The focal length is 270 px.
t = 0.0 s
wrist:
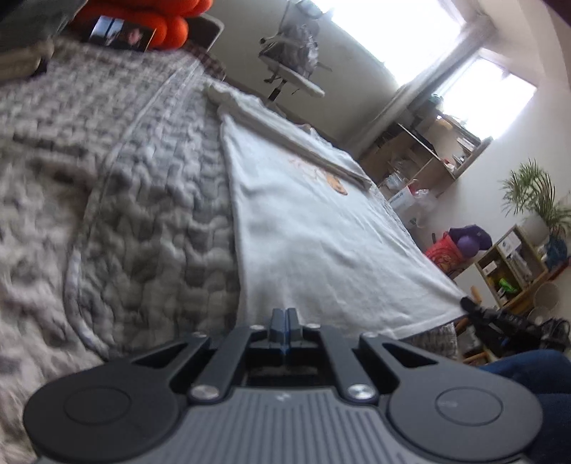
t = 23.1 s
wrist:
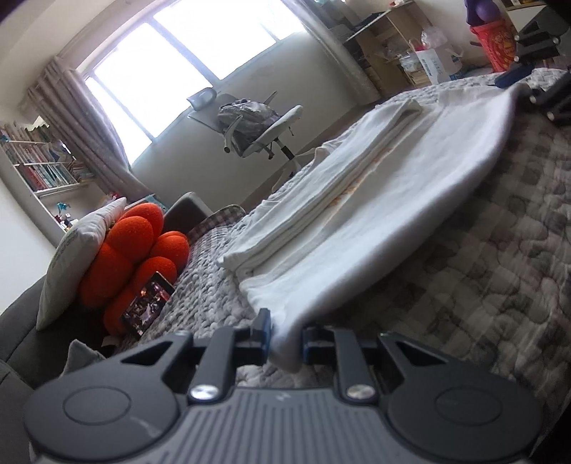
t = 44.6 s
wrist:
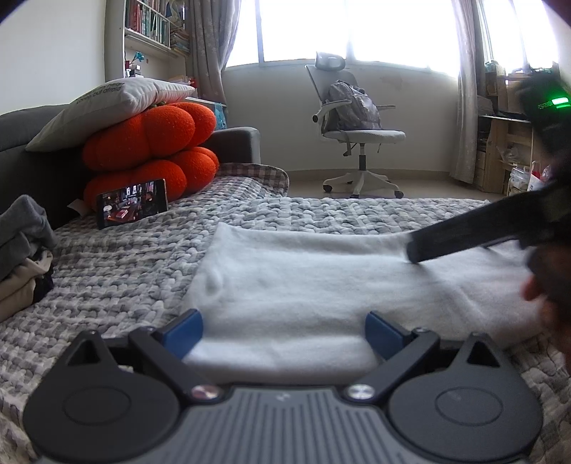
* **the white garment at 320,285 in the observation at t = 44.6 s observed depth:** 17.7 centimetres.
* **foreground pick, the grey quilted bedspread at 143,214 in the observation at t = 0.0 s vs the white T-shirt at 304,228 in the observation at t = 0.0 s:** The grey quilted bedspread.
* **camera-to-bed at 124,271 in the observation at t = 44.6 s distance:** 29.4 centimetres.
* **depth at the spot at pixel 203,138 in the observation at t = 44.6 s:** 61.8 centimetres.
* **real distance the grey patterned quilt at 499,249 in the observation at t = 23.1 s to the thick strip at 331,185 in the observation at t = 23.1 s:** 21.1 centimetres.
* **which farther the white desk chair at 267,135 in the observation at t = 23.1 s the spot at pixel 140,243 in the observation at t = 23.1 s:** The white desk chair at 267,135 in the observation at t = 23.1 s.
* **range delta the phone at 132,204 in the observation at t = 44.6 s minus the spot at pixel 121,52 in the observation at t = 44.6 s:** -44.3 centimetres.
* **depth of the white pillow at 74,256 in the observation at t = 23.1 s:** 51.0 centimetres.
